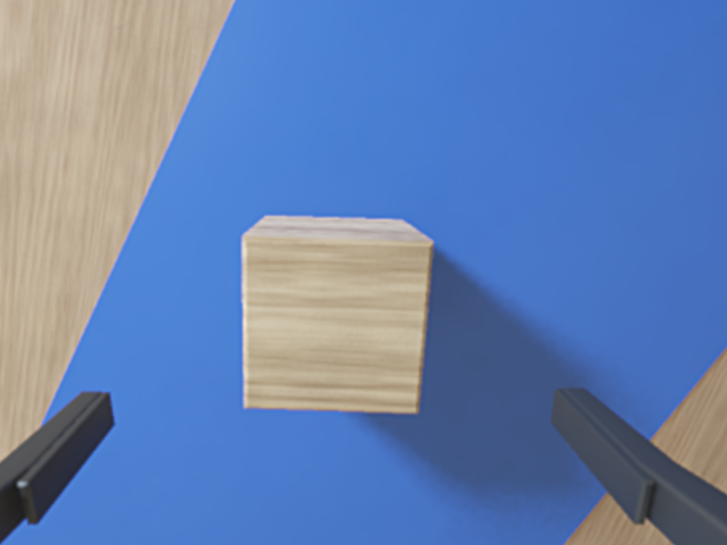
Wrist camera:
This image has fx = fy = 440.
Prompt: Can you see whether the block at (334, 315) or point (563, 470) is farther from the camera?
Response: Point (563, 470).

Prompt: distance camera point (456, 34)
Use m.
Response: The depth is 0.16 m.

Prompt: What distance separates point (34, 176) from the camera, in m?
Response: It's roughly 0.16 m from the lens.

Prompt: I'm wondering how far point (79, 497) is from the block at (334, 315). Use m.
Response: Approximately 0.17 m.

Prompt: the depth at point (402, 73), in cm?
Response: Somewhere near 17 cm.

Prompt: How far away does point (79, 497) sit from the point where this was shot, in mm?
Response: Around 196 mm.

